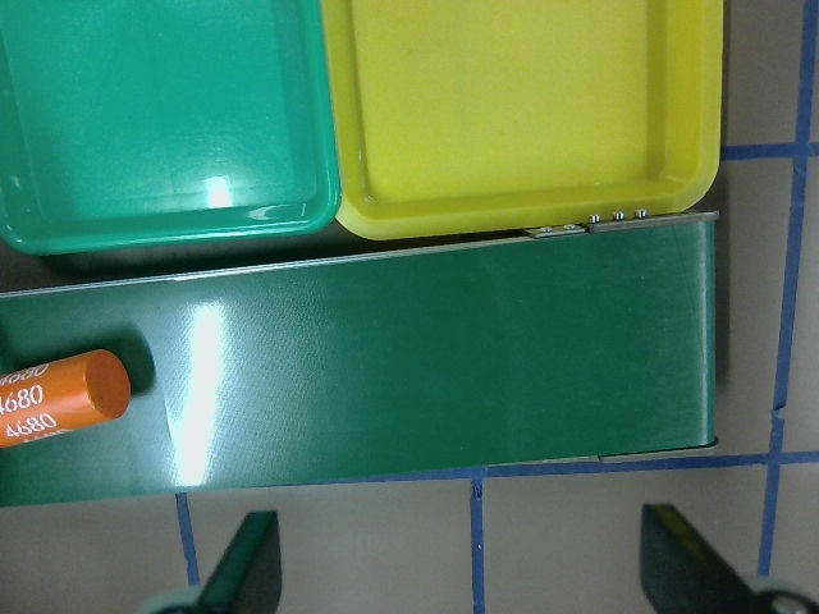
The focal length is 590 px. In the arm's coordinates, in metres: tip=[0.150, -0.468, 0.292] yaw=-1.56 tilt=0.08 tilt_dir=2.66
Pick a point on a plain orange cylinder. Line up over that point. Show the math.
Plain orange cylinder: pixel (81, 390)
Spot straight below the gripper: (445, 338)
Gap right in the picture ~ -0.226 m
Gap up in the picture ~ -0.024 m
Picture right, in the arm's axes = (cos(yaw), sin(yaw)) = (cos(-1.56), sin(-1.56)) = (0.011, -1.000)
Picture up, in the arm's axes = (-sin(yaw), cos(yaw)) = (1.000, 0.011)
Move = gap right * picture right + gap up * picture up = -0.226 * (0.011, -1.000) + (-0.024) * (1.000, 0.011) = (-0.026, 0.226) m
Goal = tip + move = (0.150, -0.468) + (-0.026, 0.226) = (0.124, -0.242) m
Distance to move = sqrt((-0.026)**2 + 0.226**2) = 0.227 m
Lined up already (within 0.02 m)? 0.227 >= 0.02, so no
